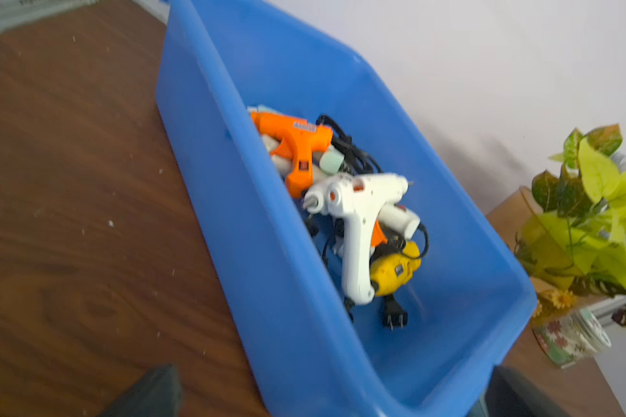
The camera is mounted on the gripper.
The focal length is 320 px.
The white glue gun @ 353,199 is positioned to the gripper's right.
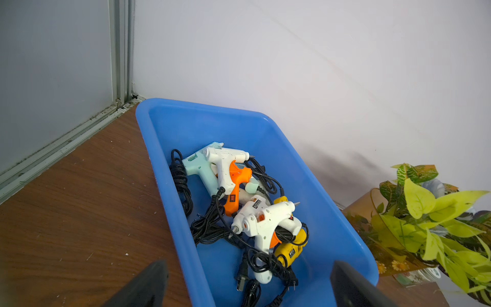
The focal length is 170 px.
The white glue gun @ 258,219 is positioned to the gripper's right.
